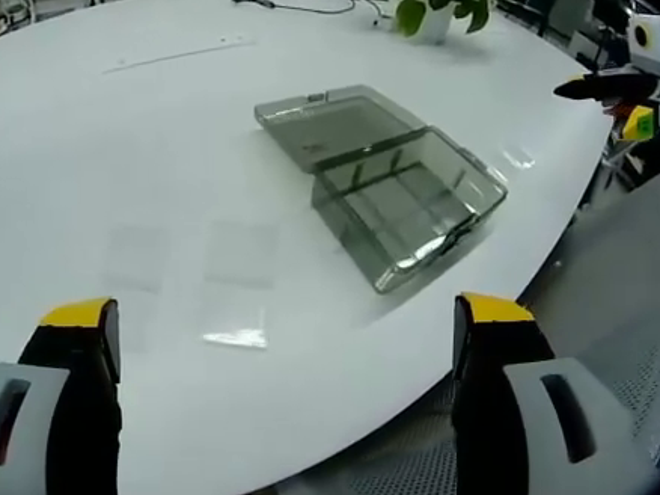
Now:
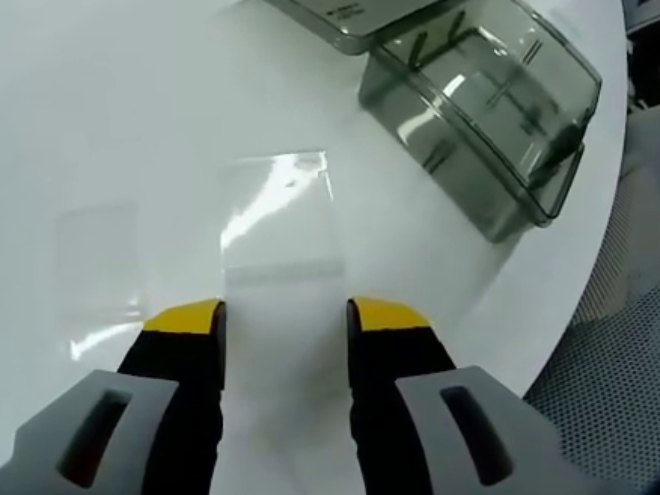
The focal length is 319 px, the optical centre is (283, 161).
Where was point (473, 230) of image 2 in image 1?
[368, 284]
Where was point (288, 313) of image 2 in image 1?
[236, 303]
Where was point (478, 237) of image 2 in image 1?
[370, 289]
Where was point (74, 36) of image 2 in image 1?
[145, 123]
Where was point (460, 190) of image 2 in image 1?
[359, 260]
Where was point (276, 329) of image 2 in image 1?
[226, 310]
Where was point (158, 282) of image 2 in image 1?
[169, 271]
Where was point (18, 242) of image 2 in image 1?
[83, 232]
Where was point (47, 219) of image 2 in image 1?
[108, 225]
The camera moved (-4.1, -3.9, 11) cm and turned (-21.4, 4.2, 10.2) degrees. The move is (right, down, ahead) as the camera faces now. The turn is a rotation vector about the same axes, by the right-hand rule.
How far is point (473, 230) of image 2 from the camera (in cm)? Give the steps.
Match in image 1: (368, 284)
Lens distortion: too large to triangulate
Estimated depth ≈ 13.9 cm
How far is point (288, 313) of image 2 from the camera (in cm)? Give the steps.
Match in image 1: (236, 303)
Lens distortion: too large to triangulate
Estimated depth ≈ 12.2 cm
